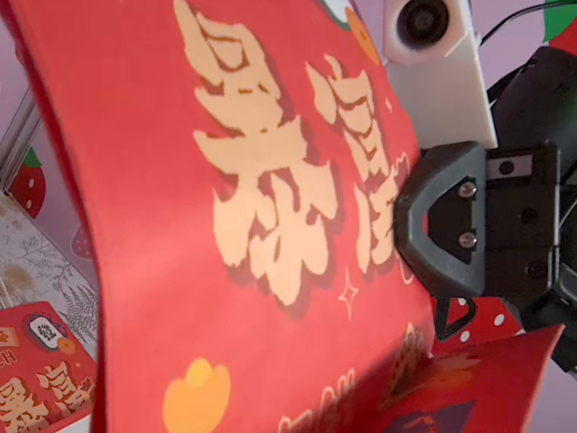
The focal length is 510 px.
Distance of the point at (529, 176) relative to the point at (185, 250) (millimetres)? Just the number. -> 201
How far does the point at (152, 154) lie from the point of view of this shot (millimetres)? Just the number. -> 79
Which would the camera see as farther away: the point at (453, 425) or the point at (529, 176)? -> point at (529, 176)
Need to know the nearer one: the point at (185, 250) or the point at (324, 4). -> point at (185, 250)
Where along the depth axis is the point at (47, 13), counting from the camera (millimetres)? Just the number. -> 68
